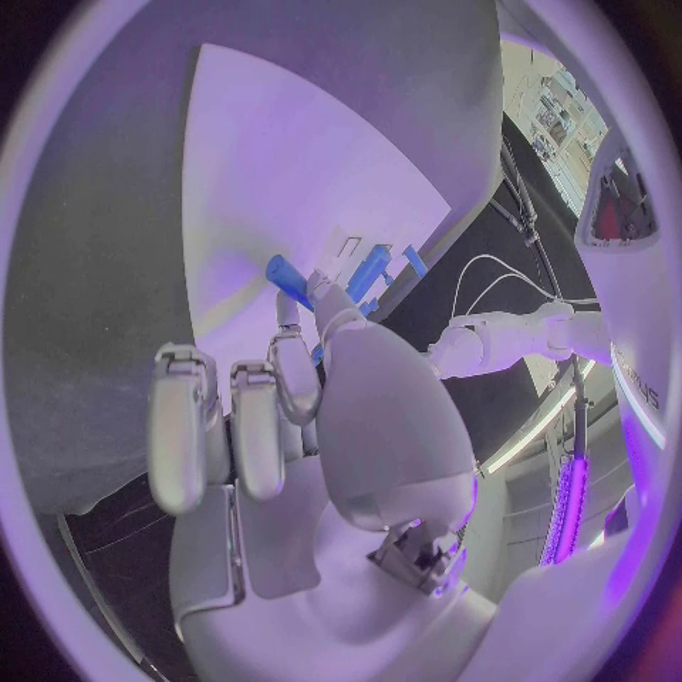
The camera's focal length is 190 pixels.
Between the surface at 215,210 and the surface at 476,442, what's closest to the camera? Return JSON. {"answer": "surface at 215,210"}
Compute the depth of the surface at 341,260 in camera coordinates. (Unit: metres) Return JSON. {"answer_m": 0.161}
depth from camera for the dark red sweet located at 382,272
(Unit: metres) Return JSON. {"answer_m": null}
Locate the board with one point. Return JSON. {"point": [272, 171]}
